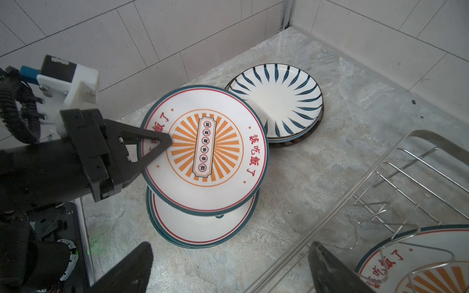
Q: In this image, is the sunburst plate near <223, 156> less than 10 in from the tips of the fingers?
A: Yes.
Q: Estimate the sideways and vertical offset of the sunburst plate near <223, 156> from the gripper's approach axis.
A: Left 0.3 in, then down 1.1 in.
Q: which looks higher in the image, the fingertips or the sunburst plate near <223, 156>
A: The sunburst plate near <223, 156>.
